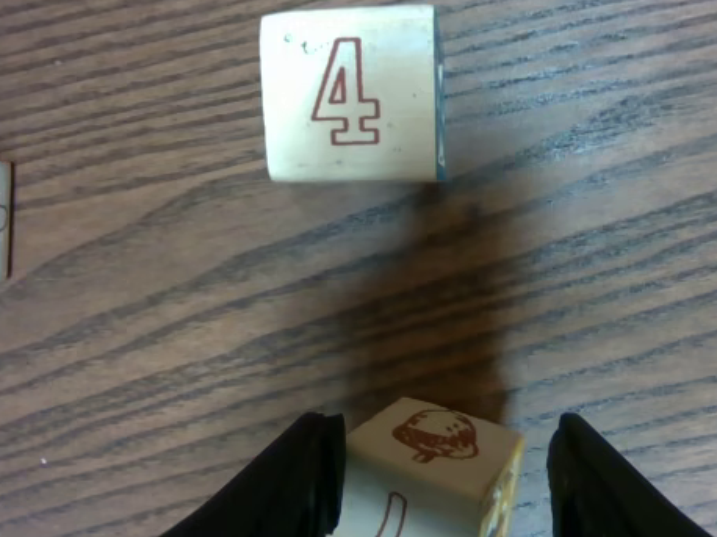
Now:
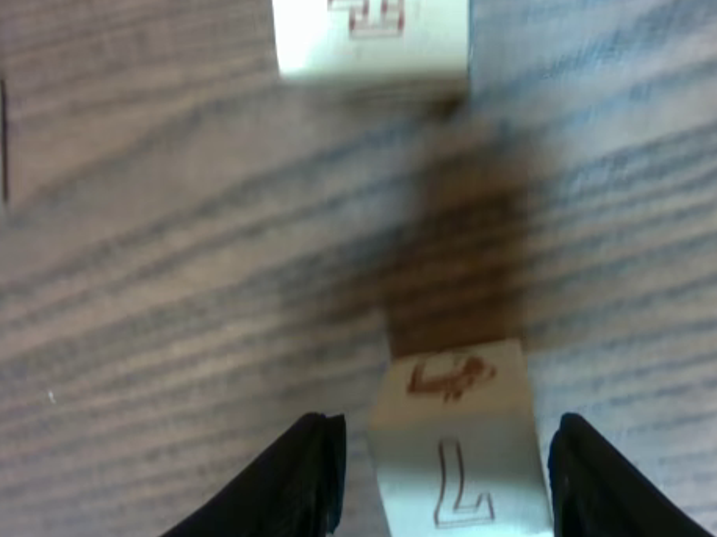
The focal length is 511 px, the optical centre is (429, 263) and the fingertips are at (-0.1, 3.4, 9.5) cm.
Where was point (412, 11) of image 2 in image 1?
[386, 126]
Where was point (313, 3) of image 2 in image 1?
[300, 117]
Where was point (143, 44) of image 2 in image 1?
[145, 135]
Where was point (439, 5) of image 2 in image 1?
[409, 123]
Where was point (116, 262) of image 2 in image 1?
[114, 332]
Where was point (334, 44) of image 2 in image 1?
[317, 150]
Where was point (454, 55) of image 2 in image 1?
[423, 164]
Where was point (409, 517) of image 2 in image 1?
out of view
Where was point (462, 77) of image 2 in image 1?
[431, 178]
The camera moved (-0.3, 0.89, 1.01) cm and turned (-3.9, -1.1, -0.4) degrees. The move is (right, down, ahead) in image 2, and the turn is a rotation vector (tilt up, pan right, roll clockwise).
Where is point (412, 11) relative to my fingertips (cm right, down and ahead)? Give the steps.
In image 1: (386, 126)
Lens distortion: small
Corrected for the turn = (386, 126) rotated by (3.9, 1.1, 0.4) degrees = (396, 88)
Parallax in y = 88 - 11 = 77 px
Pixels from centre = 88 - 263 = -175 px
Depth = (focal length × move down - pixels from centre × move ahead) / parallax = (511 × 0.89 - (-175) × 1.01) / 77 = (454.79 - (-176.75)) / 77 = 631.54 / 77 = 8.2 cm
Right of the camera = (x - centre x) × depth / focal length = (412 - 429) × 8.2 / 511 = -0.3 cm
Down from the camera = (y - centre y) × depth / focal length = (11 - 263) × 8.2 / 511 = -4.0 cm
From the fingertips = (right, down, depth) - fingertips = (-0.3, -4.0, 8.2) - (-0.1, 3.4, 9.5) = (-0.2, -7.4, -1.3) cm
Is that point where the fingertips would close? no
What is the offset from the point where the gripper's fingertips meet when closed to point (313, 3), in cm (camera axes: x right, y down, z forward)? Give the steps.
In image 1: (300, 117)
Lens distortion: small
Corrected for the turn = (300, 117) rotated by (3.9, 1.1, 0.4) degrees = (309, 78)
Parallax in y = 78 - 3 = 75 px
Pixels from centre = 78 - 263 = -185 px
Depth = (focal length × move down - pixels from centre × move ahead) / parallax = (511 × 0.89 - (-185) × 1.01) / 75 = (454.79 - (-186.85)) / 75 = 641.64 / 75 = 8.6 cm
Right of the camera = (x - centre x) × depth / focal length = (313 - 429) × 8.6 / 511 = -2.0 cm
Down from the camera = (y - centre y) × depth / focal length = (3 - 263) × 8.6 / 511 = -4.4 cm
From the fingertips = (right, down, depth) - fingertips = (-2.0, -4.4, 8.6) - (-0.1, 3.4, 9.5) = (-1.9, -7.8, -0.9) cm
Is that point where the fingertips would close? no
